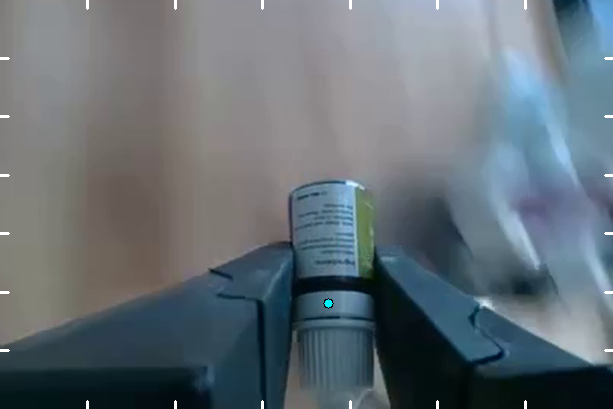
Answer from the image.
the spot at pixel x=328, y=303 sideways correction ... 3 mm left
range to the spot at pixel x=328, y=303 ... 94 mm
